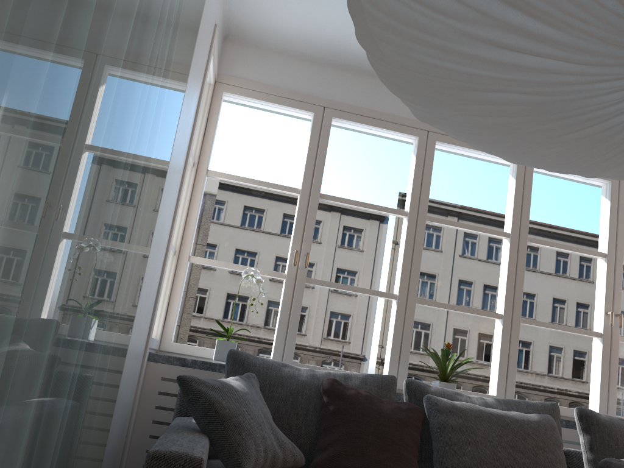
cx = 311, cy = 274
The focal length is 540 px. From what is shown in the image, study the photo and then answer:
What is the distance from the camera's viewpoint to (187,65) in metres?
2.18

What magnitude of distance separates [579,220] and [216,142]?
1913 cm

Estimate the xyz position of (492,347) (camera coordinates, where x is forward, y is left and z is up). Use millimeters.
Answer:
(50187, -16770, -6753)

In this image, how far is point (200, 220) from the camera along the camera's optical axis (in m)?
60.3

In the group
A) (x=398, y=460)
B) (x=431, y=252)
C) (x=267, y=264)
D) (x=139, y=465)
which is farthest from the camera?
(x=267, y=264)

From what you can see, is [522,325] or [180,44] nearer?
[180,44]

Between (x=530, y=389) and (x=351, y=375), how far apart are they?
50290 mm

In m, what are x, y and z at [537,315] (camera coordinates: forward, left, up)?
(49.27, -20.59, -3.73)

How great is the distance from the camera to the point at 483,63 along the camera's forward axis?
1.06 m

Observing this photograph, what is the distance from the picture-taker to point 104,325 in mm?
1583

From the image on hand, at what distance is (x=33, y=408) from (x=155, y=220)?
3.76 ft

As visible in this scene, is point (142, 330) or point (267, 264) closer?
point (142, 330)

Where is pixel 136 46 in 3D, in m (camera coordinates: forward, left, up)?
(1.35, 0.44, 0.57)

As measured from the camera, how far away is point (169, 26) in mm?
1696

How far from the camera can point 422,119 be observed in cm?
147

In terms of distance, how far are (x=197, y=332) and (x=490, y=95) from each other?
6014 cm

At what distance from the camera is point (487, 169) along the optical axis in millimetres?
26447

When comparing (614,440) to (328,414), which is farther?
(614,440)

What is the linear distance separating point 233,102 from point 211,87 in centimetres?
3796

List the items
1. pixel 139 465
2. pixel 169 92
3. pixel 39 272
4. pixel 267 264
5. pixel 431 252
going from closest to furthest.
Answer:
pixel 39 272
pixel 169 92
pixel 139 465
pixel 431 252
pixel 267 264

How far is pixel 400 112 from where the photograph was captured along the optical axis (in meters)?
3.47

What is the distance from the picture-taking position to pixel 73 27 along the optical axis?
0.92 m

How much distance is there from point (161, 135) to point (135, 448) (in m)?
1.52
